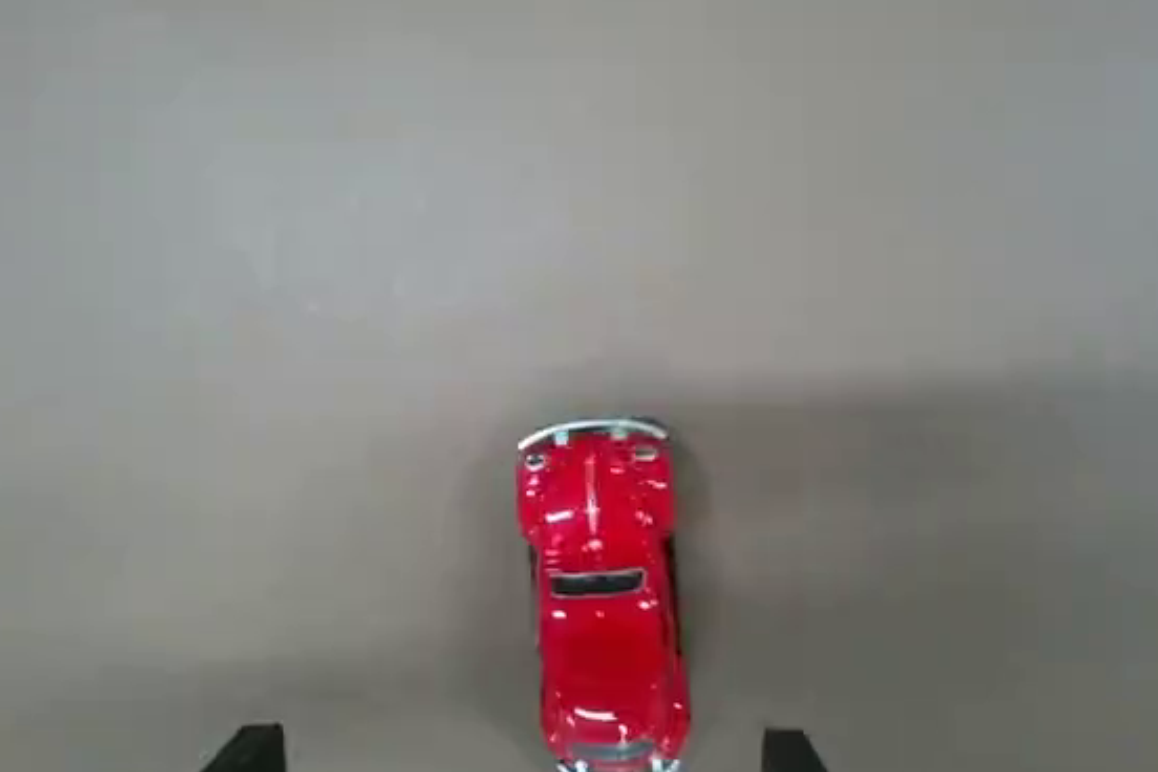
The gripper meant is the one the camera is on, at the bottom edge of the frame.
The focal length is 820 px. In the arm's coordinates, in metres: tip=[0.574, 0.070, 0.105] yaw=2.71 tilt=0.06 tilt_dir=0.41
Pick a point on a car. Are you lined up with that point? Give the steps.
Car: at (598, 594)
Spot straight below the gripper: (559, 607)
Offset right in the picture ≈ 0.011 m
Offset up in the picture ≈ 0.004 m
Picture right, in the arm's axes = (cos(yaw), sin(yaw)) = (cos(2.71), sin(2.71)) = (-0.908, 0.418)
Picture up, in the arm's axes = (-sin(yaw), cos(yaw)) = (-0.418, -0.908)
Move = offset right × picture right + offset up × picture up = 0.011 × (-0.908, 0.418) + 0.004 × (-0.418, -0.908) = (-0.012, 0.001) m
Goal = tip + move = (0.574, 0.070) + (-0.012, 0.001) = (0.562, 0.071) m
Distance to move = √((-0.012)² + 0.001²) = 0.012 m
Lined up (within 0.02 m)? 0.012 < 0.02, so yes
